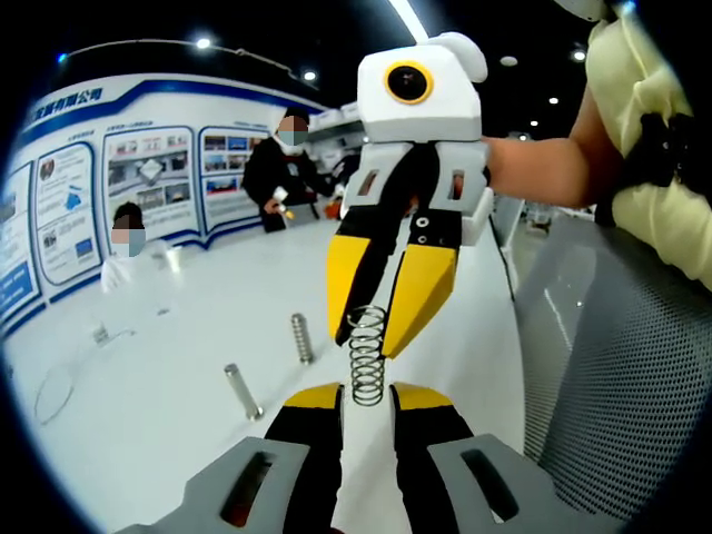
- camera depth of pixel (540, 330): 22.4 cm
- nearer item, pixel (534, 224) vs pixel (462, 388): pixel (462, 388)
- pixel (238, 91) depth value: 175.0 cm
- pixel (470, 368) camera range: 20.9 cm
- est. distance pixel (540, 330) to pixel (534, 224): 482.2 cm
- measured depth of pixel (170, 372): 20.4 cm
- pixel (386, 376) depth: 21.5 cm
